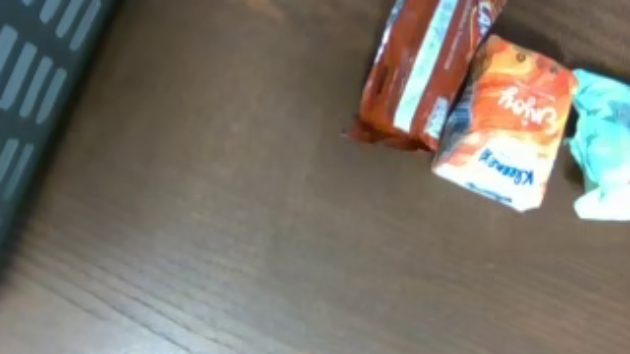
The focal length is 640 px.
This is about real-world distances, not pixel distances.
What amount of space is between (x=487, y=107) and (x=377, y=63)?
59mm

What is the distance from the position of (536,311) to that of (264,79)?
18.7cm

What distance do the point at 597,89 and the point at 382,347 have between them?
0.564 feet

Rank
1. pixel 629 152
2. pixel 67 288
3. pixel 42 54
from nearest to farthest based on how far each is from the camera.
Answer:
pixel 42 54 < pixel 629 152 < pixel 67 288

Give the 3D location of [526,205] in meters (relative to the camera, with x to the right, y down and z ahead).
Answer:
(0.102, 0.014, 0.309)

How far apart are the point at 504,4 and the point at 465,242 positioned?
0.131 metres

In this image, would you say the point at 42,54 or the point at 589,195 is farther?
the point at 589,195

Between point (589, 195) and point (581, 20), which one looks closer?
point (589, 195)

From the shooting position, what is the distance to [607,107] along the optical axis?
0.322 m

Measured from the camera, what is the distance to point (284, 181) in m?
0.336

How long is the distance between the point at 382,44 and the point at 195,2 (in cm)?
10.3

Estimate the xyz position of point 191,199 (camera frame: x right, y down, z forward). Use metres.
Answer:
(-0.064, 0.012, 0.333)

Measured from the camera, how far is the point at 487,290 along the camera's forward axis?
33.4 centimetres

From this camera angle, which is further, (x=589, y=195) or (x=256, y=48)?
(x=256, y=48)

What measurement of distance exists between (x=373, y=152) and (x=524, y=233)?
0.090 m

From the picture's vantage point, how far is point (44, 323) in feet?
1.069

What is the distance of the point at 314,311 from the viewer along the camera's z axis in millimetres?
330

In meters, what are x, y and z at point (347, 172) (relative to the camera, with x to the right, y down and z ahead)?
(0.017, -0.003, 0.337)

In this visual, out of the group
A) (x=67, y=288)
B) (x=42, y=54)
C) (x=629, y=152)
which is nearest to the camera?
(x=42, y=54)

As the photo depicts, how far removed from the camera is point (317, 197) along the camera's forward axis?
1.100 ft

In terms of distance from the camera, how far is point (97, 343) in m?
0.326

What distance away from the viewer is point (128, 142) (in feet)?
1.099

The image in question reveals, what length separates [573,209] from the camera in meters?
0.339
